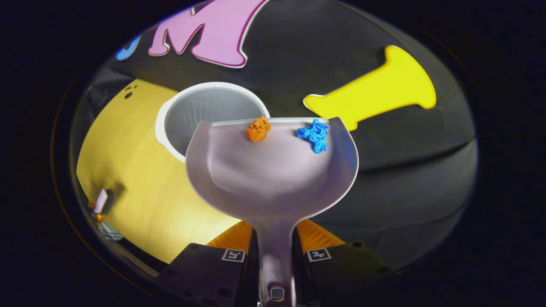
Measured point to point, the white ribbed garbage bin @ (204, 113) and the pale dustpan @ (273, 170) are 11.0 in apart.
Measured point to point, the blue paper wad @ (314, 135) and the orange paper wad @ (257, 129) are 3.0 in apart.
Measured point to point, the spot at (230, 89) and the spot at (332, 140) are 10.7 in apart.
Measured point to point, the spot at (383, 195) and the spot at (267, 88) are 22.7 in apart.
